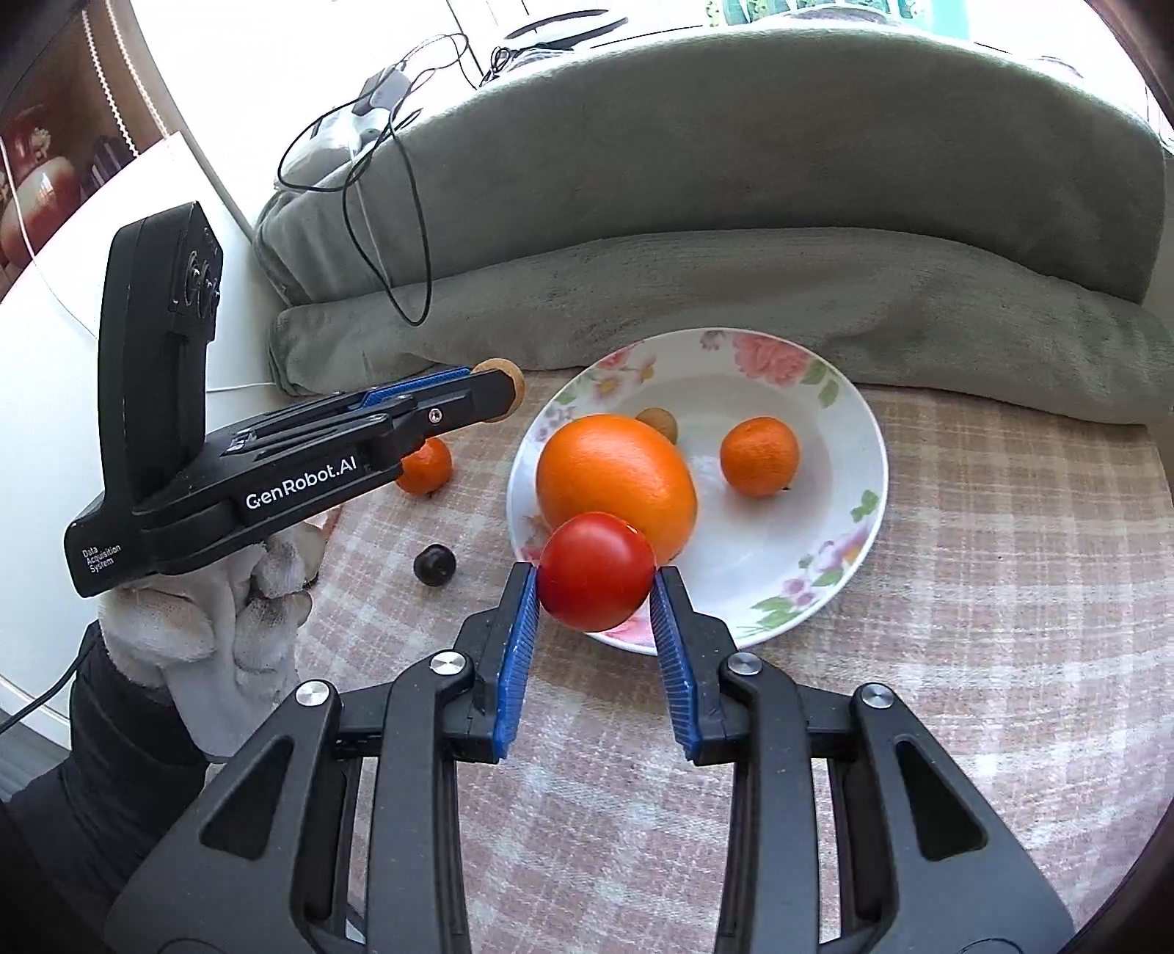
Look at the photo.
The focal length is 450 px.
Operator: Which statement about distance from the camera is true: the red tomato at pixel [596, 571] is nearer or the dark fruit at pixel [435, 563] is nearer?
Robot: the red tomato is nearer
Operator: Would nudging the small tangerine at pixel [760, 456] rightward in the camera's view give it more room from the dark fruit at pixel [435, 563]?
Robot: yes
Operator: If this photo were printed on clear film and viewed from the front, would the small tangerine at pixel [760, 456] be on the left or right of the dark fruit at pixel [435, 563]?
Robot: right
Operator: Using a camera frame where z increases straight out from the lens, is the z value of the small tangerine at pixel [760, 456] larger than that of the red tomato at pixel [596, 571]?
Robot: yes
